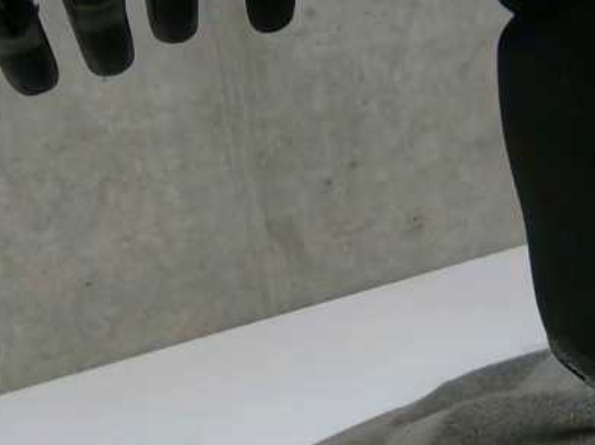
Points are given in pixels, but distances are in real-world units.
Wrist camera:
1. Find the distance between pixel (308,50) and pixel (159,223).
27 centimeters.
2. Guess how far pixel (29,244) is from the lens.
65 centimeters.
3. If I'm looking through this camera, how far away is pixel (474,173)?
82 centimeters.
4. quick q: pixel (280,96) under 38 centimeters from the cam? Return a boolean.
False
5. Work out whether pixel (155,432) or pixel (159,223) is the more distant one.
Pixel (159,223).
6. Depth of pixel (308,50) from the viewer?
72 centimeters.
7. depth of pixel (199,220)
71 centimeters.
